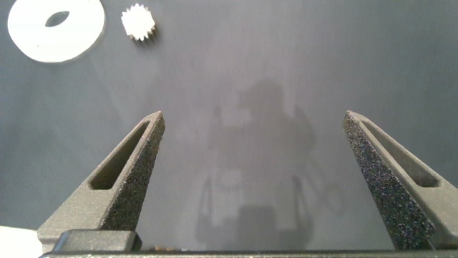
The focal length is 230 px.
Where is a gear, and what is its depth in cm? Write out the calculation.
Position in the image: (139, 22)
Edge pixels: (125, 28), (152, 17)
Size in pixels = sqrt((152 - 125)**2 + (28 - 17)**2) = 29 px
True size ~ 4.0 cm
Depth = focal length * true size / size in pixels = 230 * 4.0 / 29 = 31.7 cm
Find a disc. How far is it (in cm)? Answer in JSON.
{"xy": [79, 32], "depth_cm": 33.7}
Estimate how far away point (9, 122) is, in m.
0.310
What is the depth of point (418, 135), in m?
0.275
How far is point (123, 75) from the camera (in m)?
0.320
